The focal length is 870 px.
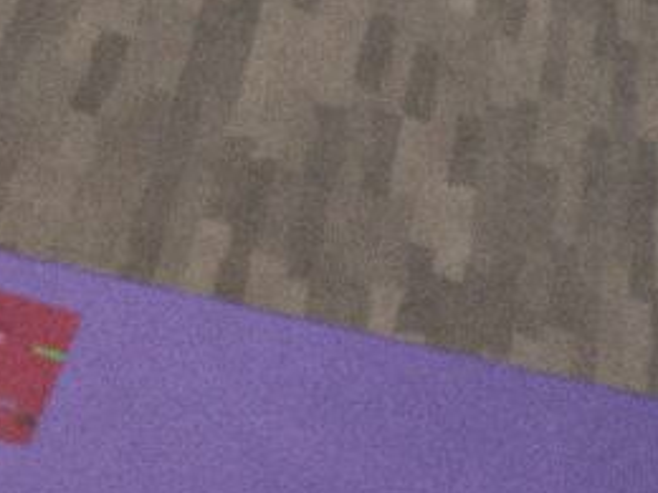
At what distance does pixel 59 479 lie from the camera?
0.34 meters

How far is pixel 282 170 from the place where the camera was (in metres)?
1.46

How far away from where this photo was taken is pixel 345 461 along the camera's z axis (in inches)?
13.93

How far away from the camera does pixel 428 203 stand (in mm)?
1476

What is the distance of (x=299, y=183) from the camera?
1.45 meters

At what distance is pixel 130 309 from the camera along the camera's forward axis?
1.194 ft

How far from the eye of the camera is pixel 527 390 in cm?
37.6

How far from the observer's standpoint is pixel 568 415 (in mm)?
374
